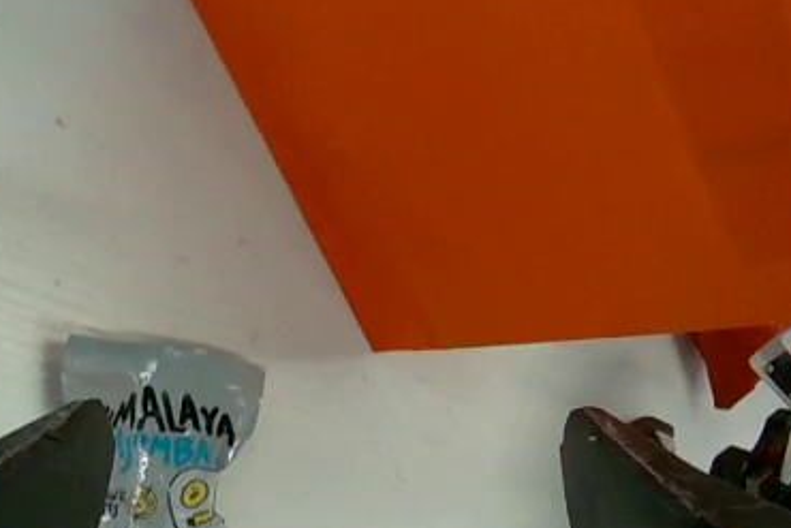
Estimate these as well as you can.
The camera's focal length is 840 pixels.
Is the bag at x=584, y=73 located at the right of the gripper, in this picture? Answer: Yes.
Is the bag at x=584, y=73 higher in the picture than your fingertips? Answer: Yes.
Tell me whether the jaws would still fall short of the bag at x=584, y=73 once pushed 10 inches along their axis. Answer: No.
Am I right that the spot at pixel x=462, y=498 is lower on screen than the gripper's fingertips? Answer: Yes.
